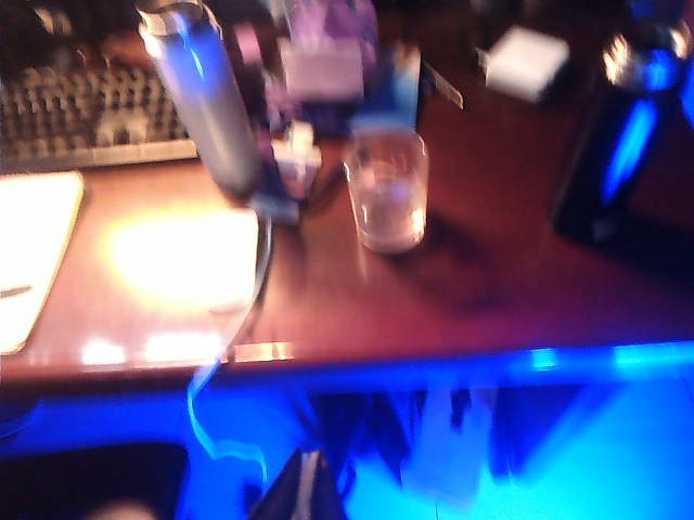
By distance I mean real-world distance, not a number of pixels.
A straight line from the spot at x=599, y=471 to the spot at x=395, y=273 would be 1000 mm long.
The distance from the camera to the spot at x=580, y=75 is 632 mm.
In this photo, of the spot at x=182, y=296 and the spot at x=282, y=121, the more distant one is the spot at x=282, y=121.
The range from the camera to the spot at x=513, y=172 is 552 mm.
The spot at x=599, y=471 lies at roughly 1179 mm from the camera.
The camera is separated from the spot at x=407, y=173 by 499 mm.
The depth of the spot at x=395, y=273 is 493 mm.
